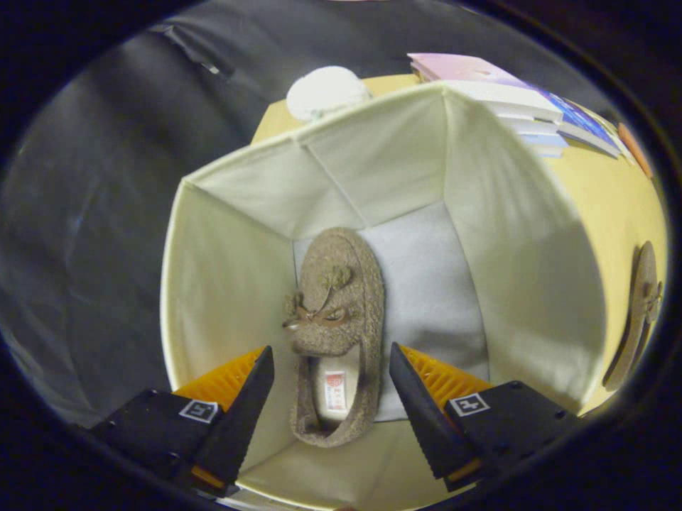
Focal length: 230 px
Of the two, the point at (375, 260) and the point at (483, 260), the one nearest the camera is the point at (483, 260).
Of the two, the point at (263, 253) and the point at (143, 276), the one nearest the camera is the point at (263, 253).
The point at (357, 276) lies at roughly 20 cm from the camera.
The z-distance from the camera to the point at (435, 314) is 20 cm.
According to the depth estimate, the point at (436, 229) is 22 cm from the camera.
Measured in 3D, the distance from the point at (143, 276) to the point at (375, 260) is 37 cm.
